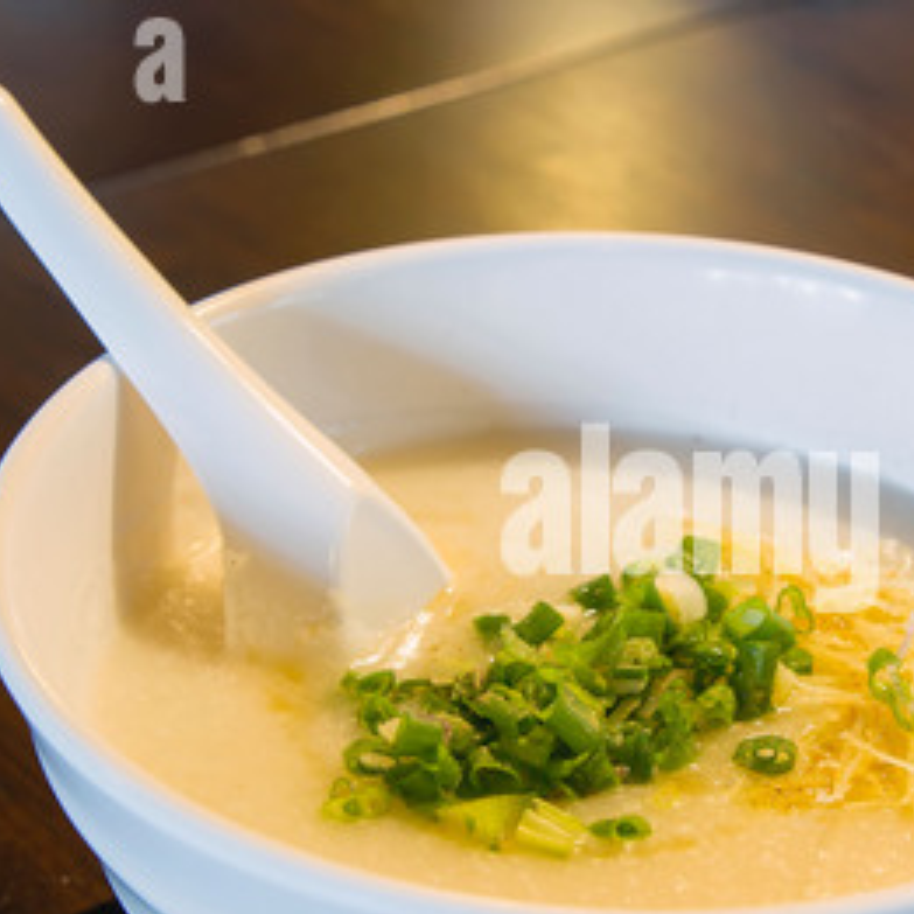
Query: How long is the scallion garnish near (576, 705) from one end to the other? Don't use digits.
Result: Sixty-nine millimetres.
